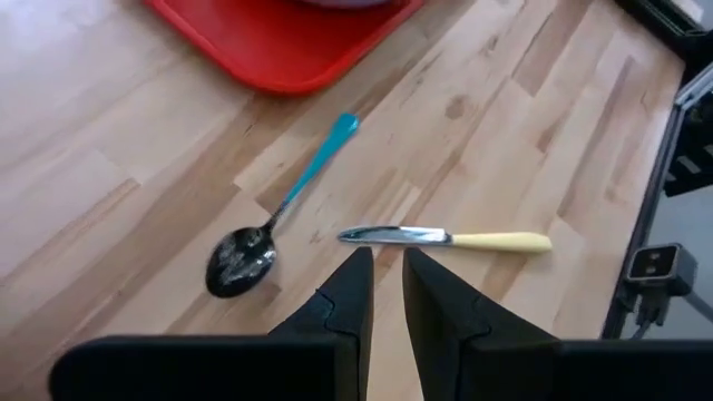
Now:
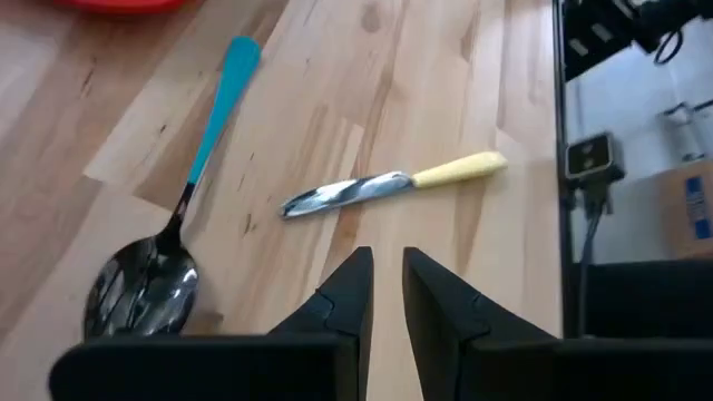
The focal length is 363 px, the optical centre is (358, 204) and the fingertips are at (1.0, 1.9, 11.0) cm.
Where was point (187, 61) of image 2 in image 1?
[308, 126]
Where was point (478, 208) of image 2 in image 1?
[510, 280]
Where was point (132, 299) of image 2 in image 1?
[235, 258]
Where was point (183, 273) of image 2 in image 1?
[266, 251]
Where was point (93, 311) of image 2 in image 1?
[214, 259]
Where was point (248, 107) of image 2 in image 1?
[338, 161]
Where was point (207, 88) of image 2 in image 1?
[314, 144]
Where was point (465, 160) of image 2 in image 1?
[508, 235]
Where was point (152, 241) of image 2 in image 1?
[255, 229]
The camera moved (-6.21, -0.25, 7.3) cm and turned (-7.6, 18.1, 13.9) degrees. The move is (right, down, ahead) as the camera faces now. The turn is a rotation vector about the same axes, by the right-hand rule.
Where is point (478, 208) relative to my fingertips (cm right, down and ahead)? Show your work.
Same point in image 1: (510, 280)
Lens distortion: small
Without the rotation = (510, 280) rotated by (7.6, -18.1, -13.9) degrees = (394, 205)
Parallax in x = 394 - 478 = -84 px
Pixels from centre = 394 - 358 = 36 px
Depth = (focal length * move right - pixels from centre * move ahead) / parallax = (363 * (-6.21) - 36 * 7.3) / (-84) = (-2254.23 - 262.8) / (-84) = -2517.03 / (-84) = 30.0 cm
Right of the camera = (x - centre x) * depth / focal length = (478 - 358) * 30.0 / 363 = 9.9 cm
Down from the camera = (y - centre y) * depth / focal length = (208 - 204) * 30.0 / 363 = 0.3 cm
From the fingertips = (right, down, depth) - fingertips = (9.9, 0.3, 30.0) - (1.0, 1.9, 11.0) = (8.9, -1.6, 19.0) cm
Between the fingers? no
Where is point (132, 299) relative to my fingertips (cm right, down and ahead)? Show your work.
Same point in image 1: (235, 258)
Lens distortion: small
Without the rotation = (235, 258) rotated by (7.6, -18.1, -13.9) degrees = (106, 262)
Parallax in y = 262 - 299 = -37 px
Pixels from centre = 262 - 204 = 58 px
Depth = (focal length * move down - pixels from centre * move ahead) / parallax = (363 * (-0.25) - 58 * 7.3) / (-37) = (-90.75 - 423.4) / (-37) = -514.15 / (-37) = 13.9 cm
Right of the camera ~ -8.8 cm
Down from the camera ~ 3.7 cm
From the fingertips = (right, down, depth) - fingertips = (-8.8, 3.7, 13.9) - (1.0, 1.9, 11.0) = (-9.8, 1.8, 2.9) cm
Between the fingers? no
